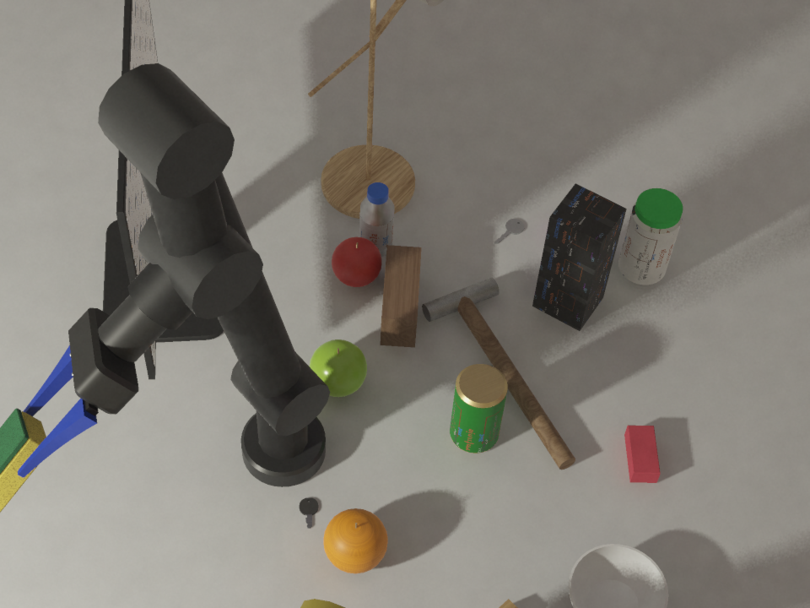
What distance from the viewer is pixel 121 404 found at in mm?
1351

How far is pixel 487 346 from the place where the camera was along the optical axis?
192.4 centimetres

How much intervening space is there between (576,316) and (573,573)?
0.40 m

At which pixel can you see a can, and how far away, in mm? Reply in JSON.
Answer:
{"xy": [477, 408], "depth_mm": 1755}

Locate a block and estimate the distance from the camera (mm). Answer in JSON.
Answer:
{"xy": [401, 296], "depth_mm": 1915}

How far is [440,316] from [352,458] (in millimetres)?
253

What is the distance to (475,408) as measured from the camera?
1756 millimetres

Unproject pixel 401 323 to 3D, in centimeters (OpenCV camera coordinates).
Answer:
(-0.5, 2.6, 189.9)

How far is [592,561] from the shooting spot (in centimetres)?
173.3

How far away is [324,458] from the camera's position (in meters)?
1.83

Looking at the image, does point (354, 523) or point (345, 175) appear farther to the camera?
point (345, 175)

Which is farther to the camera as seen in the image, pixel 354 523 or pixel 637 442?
pixel 637 442

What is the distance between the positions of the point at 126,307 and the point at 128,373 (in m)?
0.06

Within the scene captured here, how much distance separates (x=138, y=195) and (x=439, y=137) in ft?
2.20

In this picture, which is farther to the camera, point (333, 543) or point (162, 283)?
point (333, 543)

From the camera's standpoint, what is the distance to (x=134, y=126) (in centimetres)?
120.9

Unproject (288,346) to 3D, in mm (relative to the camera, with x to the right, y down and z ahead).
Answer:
(-134, 49, 1605)

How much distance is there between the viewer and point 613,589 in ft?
5.71

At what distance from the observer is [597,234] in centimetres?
181.8
